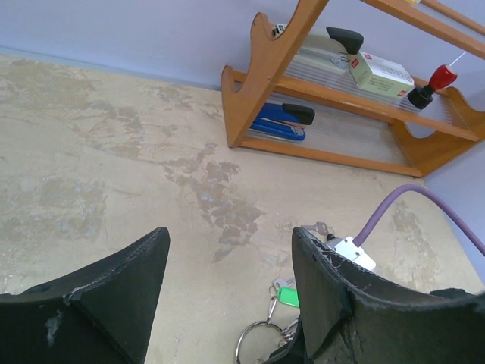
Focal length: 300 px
Q1. How far ahead, along the approach direction, is the green key from the gripper fingers?
[a] 8.0 cm
[b] 17.2 cm
A1. [a] 8.0 cm

Q2. Where does the blue stapler sit, left or right, with respect to the gripper?
[a] left
[b] right
A2. [b] right

Q3. Must the end effector translate rightward to align with the green key?
[a] Yes
[b] No
A3. [a] Yes

Q4. Along the gripper's forward direction, how far do the fingertips have left to the blue stapler?
[a] 123.6 cm
[b] 68.9 cm
[c] 38.4 cm
[d] 221.6 cm
A4. [c] 38.4 cm

